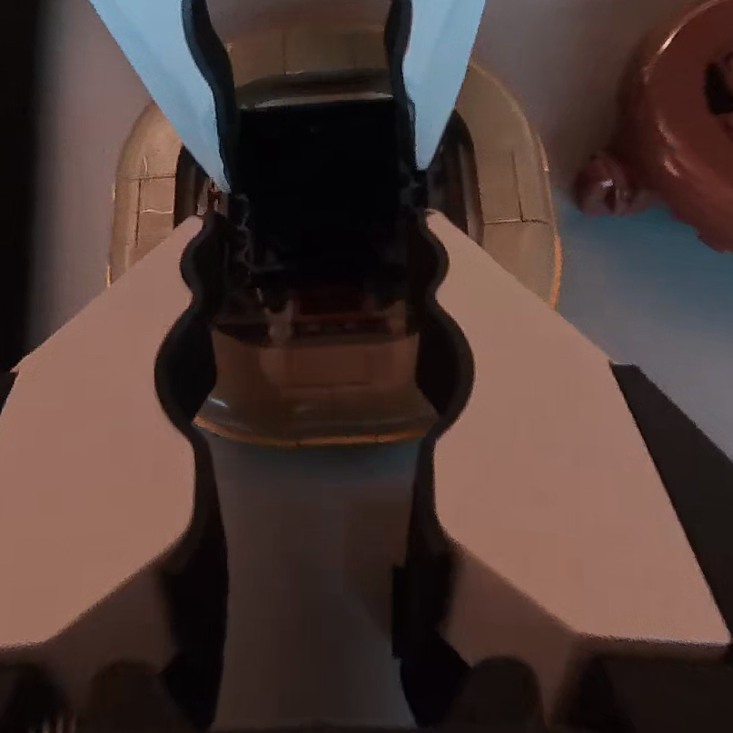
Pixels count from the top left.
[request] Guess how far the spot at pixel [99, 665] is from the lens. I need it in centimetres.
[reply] 6.8 cm.
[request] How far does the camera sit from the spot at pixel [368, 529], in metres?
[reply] 0.163 m.
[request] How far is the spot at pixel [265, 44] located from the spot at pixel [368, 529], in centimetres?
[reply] 11.2 cm.
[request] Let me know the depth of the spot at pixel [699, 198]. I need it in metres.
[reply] 0.151 m.
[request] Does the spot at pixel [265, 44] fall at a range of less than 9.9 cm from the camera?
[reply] No.
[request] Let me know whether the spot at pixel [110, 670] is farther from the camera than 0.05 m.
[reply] Yes.
